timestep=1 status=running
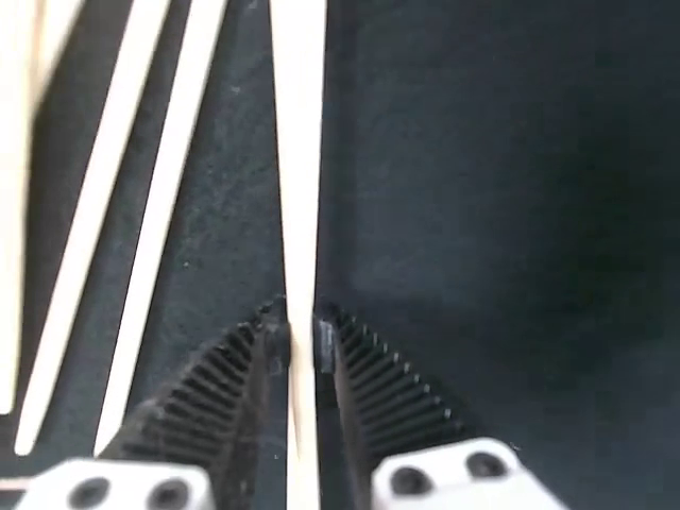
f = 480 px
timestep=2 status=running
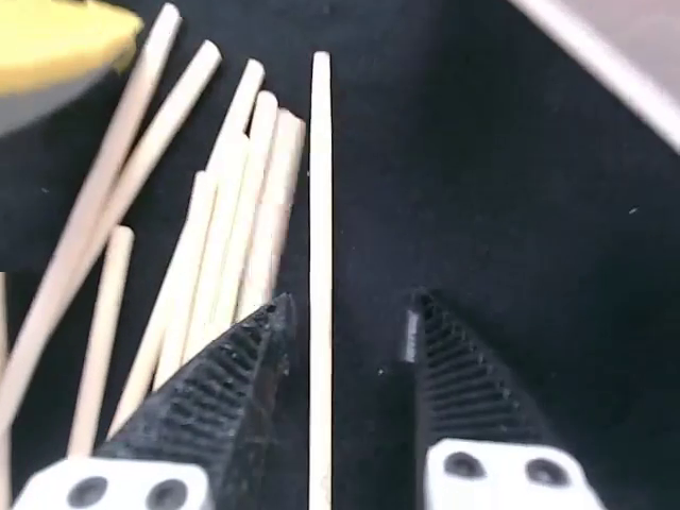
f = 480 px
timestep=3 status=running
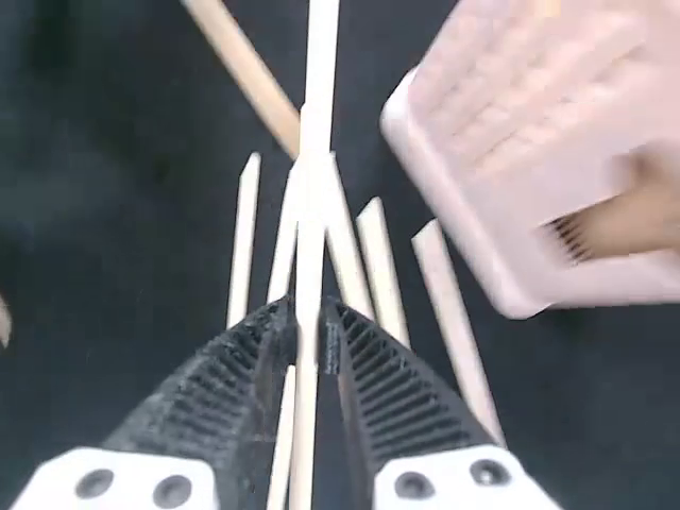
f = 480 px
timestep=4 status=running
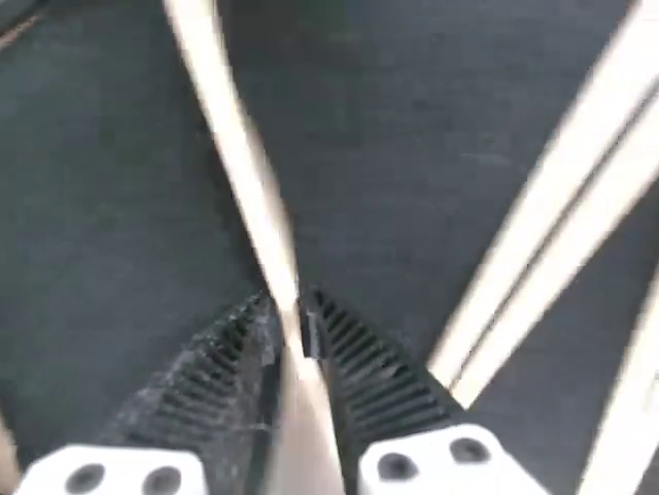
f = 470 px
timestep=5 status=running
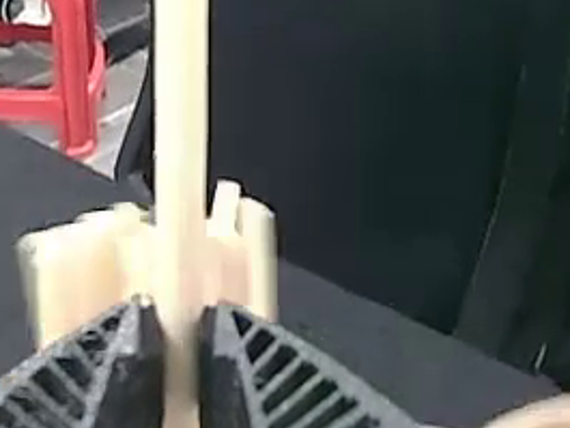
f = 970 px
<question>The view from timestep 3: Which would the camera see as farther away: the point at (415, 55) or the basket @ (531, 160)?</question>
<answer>point at (415, 55)</answer>
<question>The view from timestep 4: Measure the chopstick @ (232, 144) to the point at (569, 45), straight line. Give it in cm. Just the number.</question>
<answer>8.5</answer>
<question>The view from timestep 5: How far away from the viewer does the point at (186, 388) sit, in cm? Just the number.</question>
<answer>13.4</answer>
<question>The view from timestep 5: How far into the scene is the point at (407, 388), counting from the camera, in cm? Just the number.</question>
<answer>40.5</answer>
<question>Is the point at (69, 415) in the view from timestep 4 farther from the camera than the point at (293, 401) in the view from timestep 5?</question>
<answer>Yes.</answer>
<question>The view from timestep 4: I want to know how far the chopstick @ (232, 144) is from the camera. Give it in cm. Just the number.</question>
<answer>10.5</answer>
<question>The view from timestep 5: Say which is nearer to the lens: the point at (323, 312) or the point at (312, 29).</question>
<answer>point at (323, 312)</answer>
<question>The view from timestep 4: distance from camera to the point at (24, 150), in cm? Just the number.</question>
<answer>10.8</answer>
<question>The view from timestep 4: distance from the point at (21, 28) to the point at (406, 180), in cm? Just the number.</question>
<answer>9.3</answer>
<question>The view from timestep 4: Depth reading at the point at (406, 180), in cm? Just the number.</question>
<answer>12.0</answer>
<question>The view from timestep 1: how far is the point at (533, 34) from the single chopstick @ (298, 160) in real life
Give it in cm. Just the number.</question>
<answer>6.2</answer>
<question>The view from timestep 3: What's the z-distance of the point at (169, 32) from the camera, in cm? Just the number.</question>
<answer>24.8</answer>
